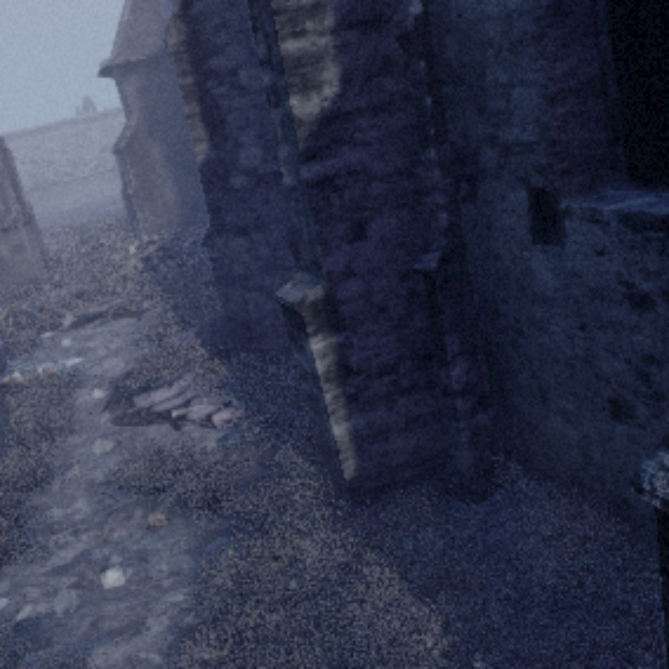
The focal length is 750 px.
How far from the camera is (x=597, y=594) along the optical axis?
4.79 m

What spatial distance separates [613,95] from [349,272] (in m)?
2.28

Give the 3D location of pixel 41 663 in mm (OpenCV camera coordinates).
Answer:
(-2149, 2402, 5364)

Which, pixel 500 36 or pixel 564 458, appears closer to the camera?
pixel 500 36

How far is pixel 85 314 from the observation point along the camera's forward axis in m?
18.6

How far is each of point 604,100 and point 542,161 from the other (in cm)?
51

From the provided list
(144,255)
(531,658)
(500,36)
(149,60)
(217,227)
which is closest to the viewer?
(531,658)

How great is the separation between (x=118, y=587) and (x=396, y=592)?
278 centimetres

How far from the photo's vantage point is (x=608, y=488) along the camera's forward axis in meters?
5.43

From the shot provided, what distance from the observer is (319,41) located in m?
5.65

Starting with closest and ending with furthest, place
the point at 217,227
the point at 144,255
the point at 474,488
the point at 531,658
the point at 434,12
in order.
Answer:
the point at 531,658
the point at 434,12
the point at 474,488
the point at 217,227
the point at 144,255

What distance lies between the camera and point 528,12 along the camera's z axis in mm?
4740

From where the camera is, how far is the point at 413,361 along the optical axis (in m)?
6.44

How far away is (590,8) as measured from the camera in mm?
4778

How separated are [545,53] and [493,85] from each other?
0.61 m

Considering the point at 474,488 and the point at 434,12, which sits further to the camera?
the point at 474,488

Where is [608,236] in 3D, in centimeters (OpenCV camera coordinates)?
(165, -59, 465)

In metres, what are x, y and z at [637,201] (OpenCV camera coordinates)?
(1.80, -0.79, 4.62)

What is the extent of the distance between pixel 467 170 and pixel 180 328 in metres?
9.40

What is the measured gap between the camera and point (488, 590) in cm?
524

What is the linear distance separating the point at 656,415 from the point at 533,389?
4.43 ft

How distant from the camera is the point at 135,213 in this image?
103 ft

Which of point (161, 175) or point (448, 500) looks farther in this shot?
point (161, 175)
